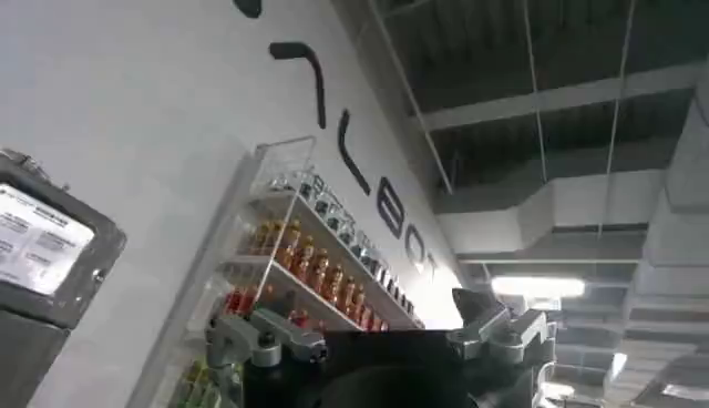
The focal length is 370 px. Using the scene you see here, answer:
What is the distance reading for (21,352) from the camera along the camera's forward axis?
373mm

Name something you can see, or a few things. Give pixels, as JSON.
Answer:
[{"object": "ceiling", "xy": [553, 101]}]
